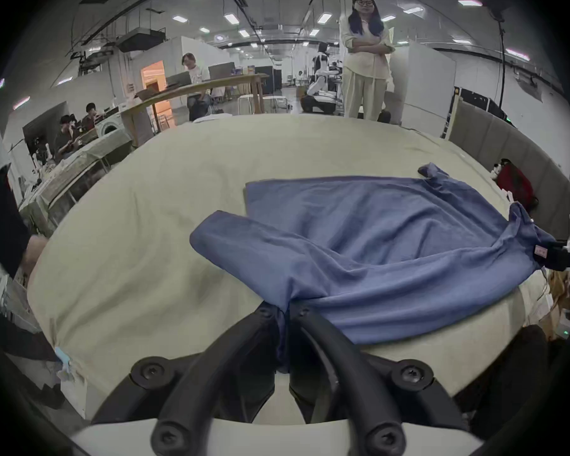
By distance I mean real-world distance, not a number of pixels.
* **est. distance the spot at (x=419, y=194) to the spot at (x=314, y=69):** 3844 millimetres
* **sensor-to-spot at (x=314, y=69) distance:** 2608 millimetres
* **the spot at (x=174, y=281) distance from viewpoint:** 188 millimetres
